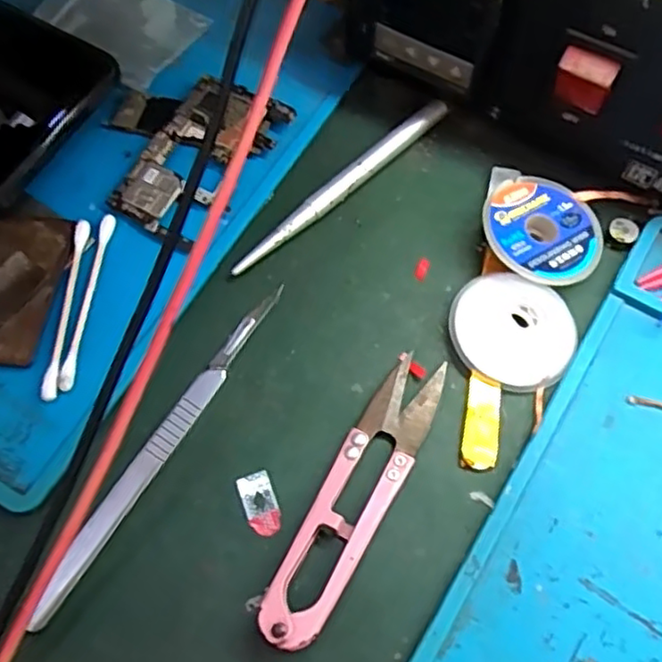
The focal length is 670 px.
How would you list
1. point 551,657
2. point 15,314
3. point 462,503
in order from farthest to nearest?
point 15,314
point 462,503
point 551,657

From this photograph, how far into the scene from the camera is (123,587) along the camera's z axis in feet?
0.683

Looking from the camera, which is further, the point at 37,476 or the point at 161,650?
the point at 37,476

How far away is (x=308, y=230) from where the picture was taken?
260mm

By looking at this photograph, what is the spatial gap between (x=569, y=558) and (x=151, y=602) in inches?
5.09

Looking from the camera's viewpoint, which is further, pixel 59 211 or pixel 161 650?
pixel 59 211

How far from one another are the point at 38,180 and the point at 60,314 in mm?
62

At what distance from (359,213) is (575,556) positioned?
14.4 centimetres

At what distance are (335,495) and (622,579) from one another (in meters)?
0.091

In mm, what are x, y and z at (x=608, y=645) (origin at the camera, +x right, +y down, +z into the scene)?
(81, 92, 197)

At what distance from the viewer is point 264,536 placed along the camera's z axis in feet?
0.701

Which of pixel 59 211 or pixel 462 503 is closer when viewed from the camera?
pixel 462 503

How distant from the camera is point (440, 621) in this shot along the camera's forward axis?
0.199m

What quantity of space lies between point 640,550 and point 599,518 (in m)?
0.015

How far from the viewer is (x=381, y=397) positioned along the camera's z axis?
0.231 m

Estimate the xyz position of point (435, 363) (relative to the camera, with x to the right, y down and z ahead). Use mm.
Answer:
(37, 12, 238)

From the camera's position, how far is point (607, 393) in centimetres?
22.9

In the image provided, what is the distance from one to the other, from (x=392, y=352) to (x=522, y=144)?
4.12 inches

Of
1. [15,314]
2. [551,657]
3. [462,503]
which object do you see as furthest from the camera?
[15,314]

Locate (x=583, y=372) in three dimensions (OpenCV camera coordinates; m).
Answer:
(0.087, 0.014, 0.232)

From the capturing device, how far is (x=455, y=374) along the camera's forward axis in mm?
235

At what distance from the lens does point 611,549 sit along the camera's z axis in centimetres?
20.8

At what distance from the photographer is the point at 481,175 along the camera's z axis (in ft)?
0.882
